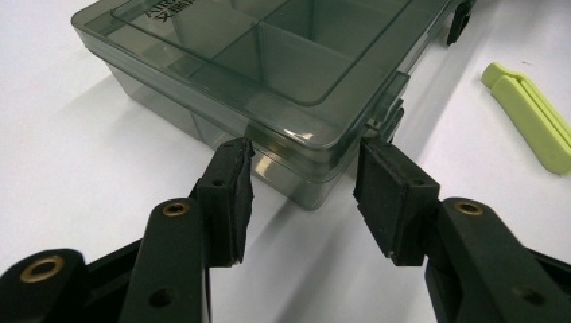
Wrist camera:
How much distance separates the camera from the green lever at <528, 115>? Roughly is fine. It's 14 cm away.
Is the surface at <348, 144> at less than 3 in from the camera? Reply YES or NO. NO
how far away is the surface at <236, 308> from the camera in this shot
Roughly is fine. Its depth is about 10 cm.
